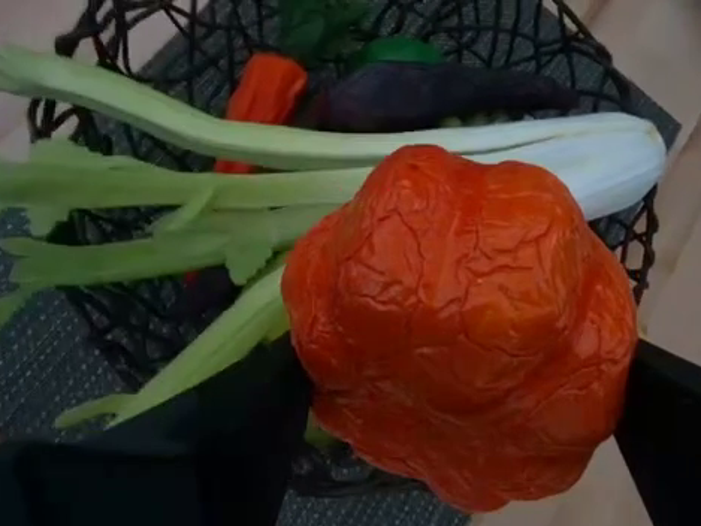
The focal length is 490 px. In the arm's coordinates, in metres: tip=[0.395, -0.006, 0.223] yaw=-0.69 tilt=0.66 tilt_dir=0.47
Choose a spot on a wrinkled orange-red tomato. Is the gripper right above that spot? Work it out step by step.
Wrinkled orange-red tomato: pixel (459, 323)
Where the gripper would land: (462, 358)
Error right in the image ≈ -0.015 m
Error up in the image ≈ 0.002 m
Image right, in the arm's axes = (cos(yaw), sin(yaw)) = (cos(-0.69), sin(-0.69)) = (0.771, -0.637)
Image up, in the arm's axes = (-sin(yaw), cos(yaw)) = (0.637, 0.771)
Move = error right * image right + error up * image up = -0.015 * (0.771, -0.637) + 0.002 * (0.637, 0.771) = (-0.010, 0.011) m
Goal = tip + move = (0.395, -0.006) + (-0.010, 0.011) = (0.385, 0.005) m
Length of the move = sqrt((-0.010)^2 + 0.011^2) = 0.015 m
Lined up (within 0.02 m)? 0.015 < 0.02, so yes
